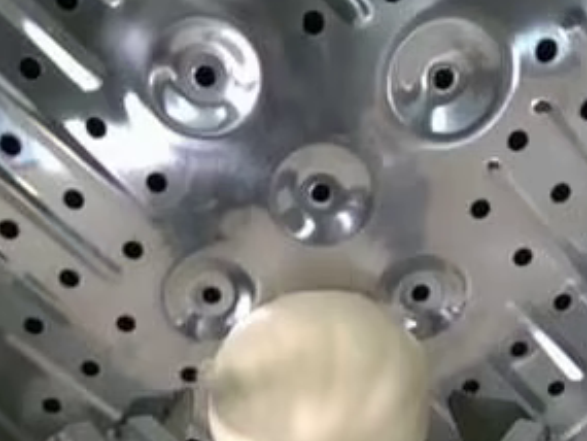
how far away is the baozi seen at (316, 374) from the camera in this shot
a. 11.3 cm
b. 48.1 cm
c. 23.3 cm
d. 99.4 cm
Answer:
c.
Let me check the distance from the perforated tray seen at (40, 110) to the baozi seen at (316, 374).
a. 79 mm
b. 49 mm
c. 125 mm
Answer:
c.
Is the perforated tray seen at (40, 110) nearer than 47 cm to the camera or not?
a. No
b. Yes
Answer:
b.
